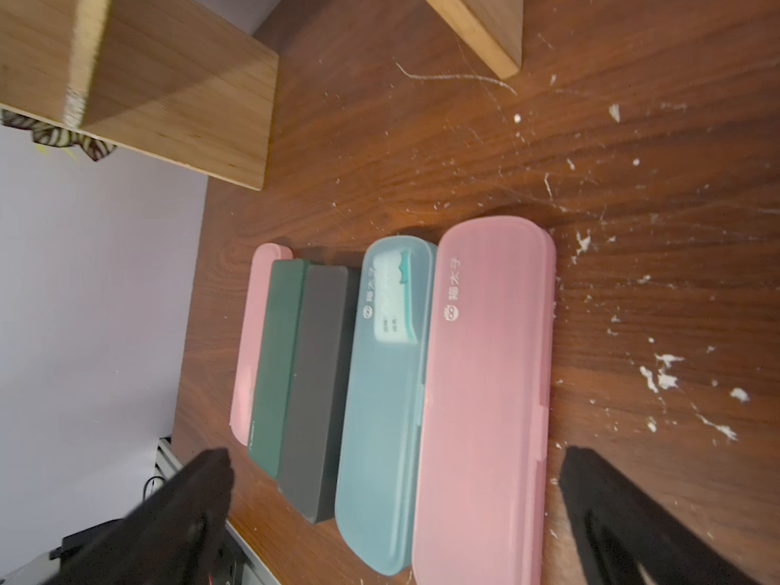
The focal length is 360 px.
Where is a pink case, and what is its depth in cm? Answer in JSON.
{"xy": [480, 503], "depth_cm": 19.9}
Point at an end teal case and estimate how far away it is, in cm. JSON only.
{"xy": [377, 472], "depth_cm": 26.0}
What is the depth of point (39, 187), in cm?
58.6
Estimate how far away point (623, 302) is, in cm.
17.9
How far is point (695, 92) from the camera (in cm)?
17.0
